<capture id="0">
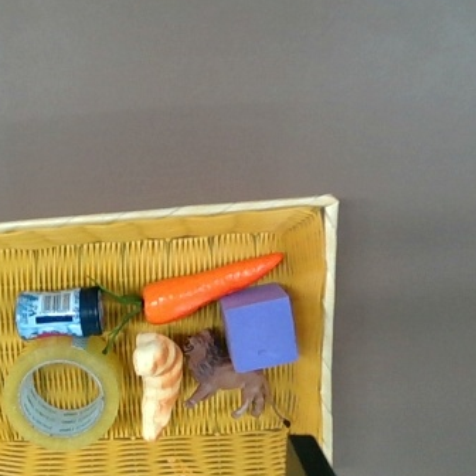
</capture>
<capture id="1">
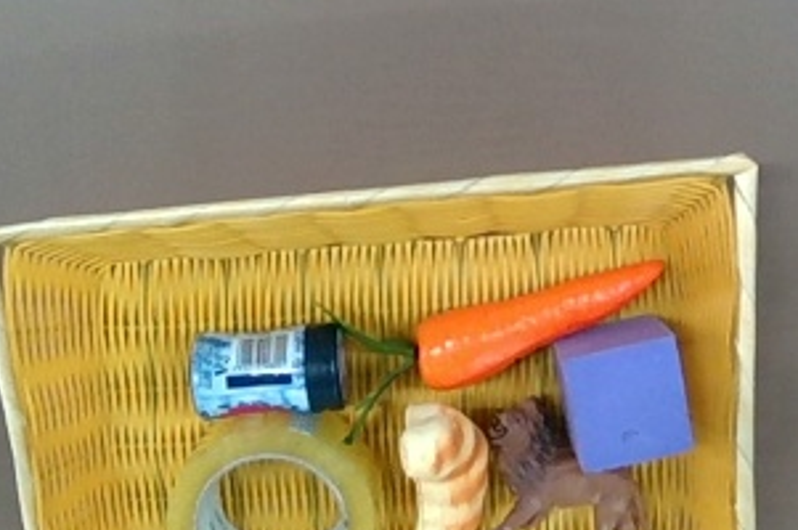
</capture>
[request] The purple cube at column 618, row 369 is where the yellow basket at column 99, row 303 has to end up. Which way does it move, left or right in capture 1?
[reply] right
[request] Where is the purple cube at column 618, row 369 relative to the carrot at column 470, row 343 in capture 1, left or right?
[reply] right
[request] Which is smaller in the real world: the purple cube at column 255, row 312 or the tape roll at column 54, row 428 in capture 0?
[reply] the purple cube
